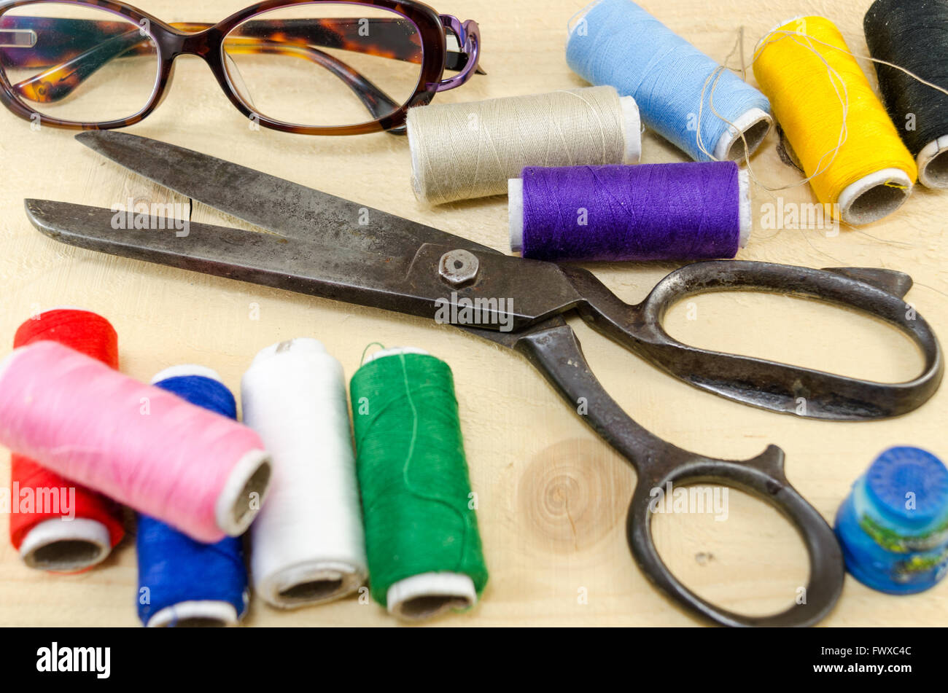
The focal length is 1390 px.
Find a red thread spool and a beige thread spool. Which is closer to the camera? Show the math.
Red thread spool: at (28, 476), depth ≈ 31.9 cm
Beige thread spool: at (518, 139), depth ≈ 38.6 cm
Depths: 31.9 < 38.6
Closer: red thread spool
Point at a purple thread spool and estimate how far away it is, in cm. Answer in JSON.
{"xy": [631, 212], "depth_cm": 35.9}
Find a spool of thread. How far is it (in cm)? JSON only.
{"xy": [414, 487], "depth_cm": 31.2}
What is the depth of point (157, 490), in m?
0.298
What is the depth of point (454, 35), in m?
0.409
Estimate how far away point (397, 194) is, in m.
0.395
